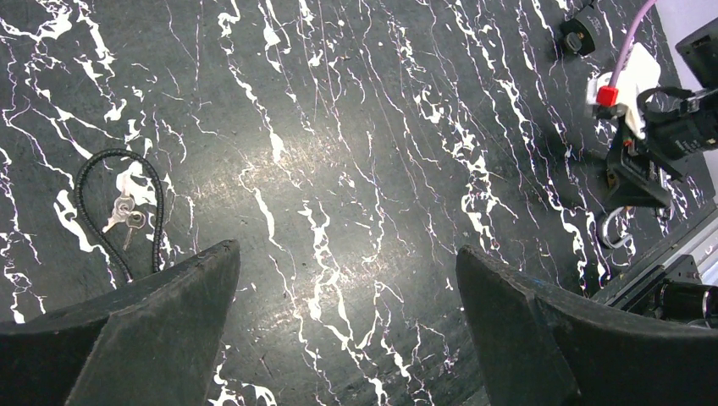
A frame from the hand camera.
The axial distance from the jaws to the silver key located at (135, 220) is 10.2cm.
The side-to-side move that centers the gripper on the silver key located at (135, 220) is 17.7cm left.
